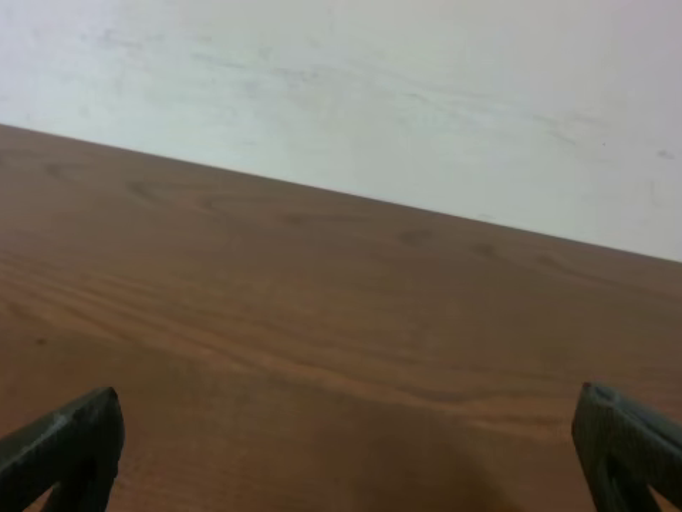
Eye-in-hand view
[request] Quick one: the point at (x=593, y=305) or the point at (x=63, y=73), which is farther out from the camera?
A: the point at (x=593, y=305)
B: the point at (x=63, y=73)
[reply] B
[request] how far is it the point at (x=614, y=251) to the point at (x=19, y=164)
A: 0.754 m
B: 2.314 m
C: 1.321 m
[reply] A
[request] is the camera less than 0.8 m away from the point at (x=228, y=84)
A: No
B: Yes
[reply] B
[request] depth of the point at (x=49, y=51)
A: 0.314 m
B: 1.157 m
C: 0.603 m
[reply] C
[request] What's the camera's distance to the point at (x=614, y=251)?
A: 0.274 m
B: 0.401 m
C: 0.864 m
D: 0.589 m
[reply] D
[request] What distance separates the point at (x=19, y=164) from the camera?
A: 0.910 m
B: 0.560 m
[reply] B
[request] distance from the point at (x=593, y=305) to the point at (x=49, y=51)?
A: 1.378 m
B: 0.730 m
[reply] B
